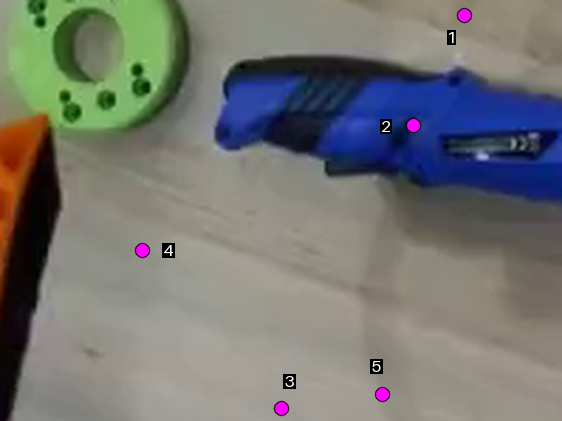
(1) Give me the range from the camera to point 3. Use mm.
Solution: 528 millimeters
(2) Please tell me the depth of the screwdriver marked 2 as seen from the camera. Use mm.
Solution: 459 millimeters
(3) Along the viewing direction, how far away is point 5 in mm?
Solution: 517 millimeters
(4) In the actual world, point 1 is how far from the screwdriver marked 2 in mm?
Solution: 70 millimeters
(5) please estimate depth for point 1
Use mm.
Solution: 489 millimeters
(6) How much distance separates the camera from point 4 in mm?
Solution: 536 millimeters
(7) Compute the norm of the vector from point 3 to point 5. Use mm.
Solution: 52 millimeters
